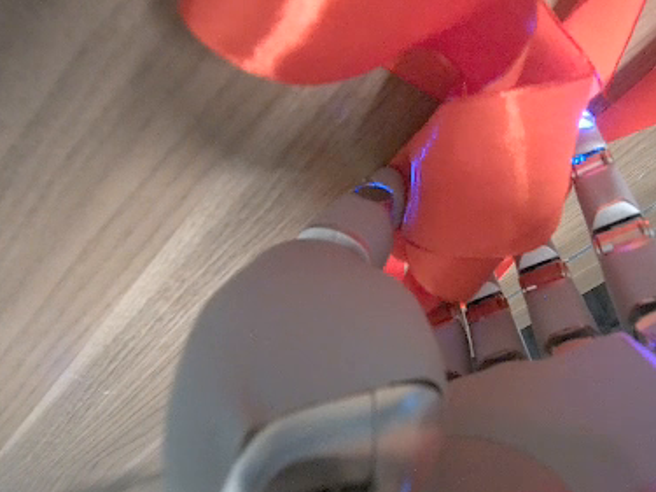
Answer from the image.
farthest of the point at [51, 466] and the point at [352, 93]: The point at [51, 466].
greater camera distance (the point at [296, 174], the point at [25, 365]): The point at [25, 365].
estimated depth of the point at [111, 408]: 0.259 meters.
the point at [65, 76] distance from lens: 0.094 meters.
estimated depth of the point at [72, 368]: 0.200 meters.
